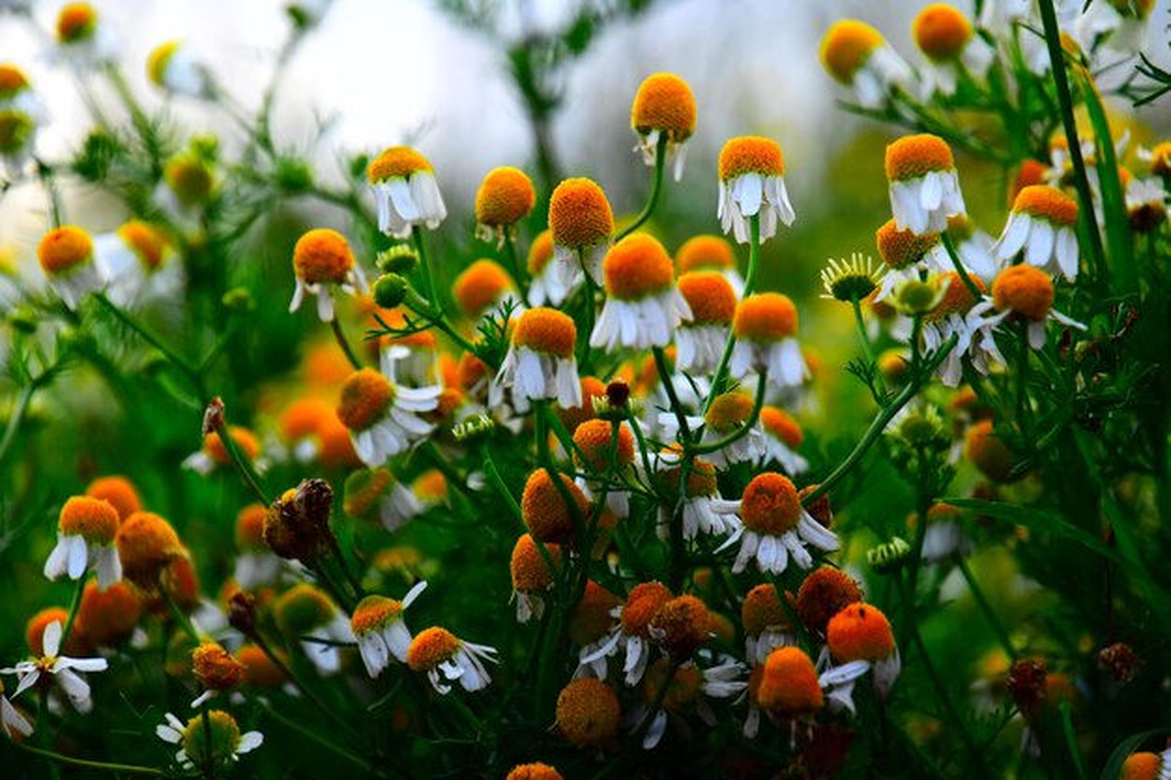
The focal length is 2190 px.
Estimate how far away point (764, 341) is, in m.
0.299
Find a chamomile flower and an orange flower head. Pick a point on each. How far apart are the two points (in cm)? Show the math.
Chamomile flower: pixel (775, 526), depth ≈ 29.8 cm
Orange flower head: pixel (550, 507), depth ≈ 30.1 cm
Offset across the image ≈ 3.1 cm
Depth offset = 30.1 - 29.8 = 0.3 cm
Distance = sqrt(offset across the image^2 + depth offset^2) = sqrt(3.1^2 + 0.3^2) = 3.1 cm
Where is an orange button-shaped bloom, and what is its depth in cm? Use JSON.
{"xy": [588, 713], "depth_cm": 30.1}
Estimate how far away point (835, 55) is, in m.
0.407
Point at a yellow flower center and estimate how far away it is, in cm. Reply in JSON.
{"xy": [751, 158], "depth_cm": 31.9}
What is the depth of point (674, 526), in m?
0.310
